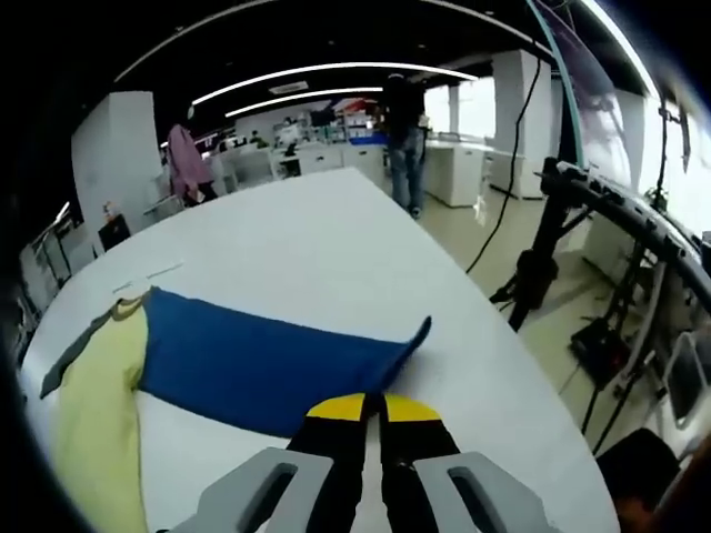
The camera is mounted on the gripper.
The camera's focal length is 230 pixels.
- Verify: the surface at column 211, row 210 has smaller depth from the camera than the blue sleeve seen at column 261, row 361. Return a boolean.
= False
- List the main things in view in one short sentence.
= A blue, yellow and dark garment lies on a white table in front of a gripper, with people, cabinets and equipment in the background.
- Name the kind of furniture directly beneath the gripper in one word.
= Table
- what depth is the surface at column 409, row 168 at
I need it in mm.
= 2042
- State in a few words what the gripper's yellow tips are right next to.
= The blue part of the garment
- How far is the surface at column 568, row 293 from where the picture was taken? I need it in mm.
= 1310
- Which is the more faraway one, the surface at column 288, row 262 or the surface at column 408, row 369?
= surface at column 288, row 262
